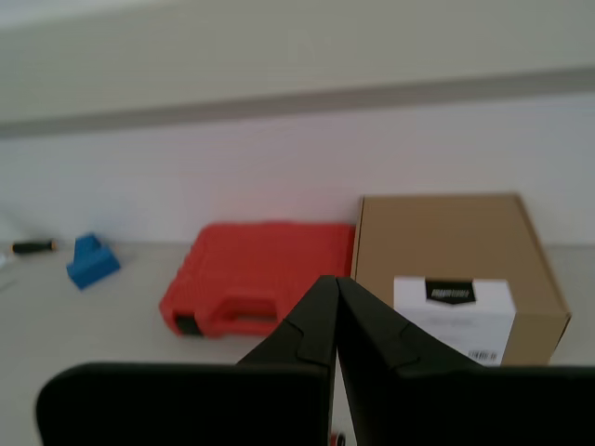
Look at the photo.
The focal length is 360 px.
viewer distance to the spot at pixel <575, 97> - 15.6in
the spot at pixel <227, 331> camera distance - 19.0in
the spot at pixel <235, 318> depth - 19.9in
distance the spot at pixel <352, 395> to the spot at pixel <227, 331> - 16.9in
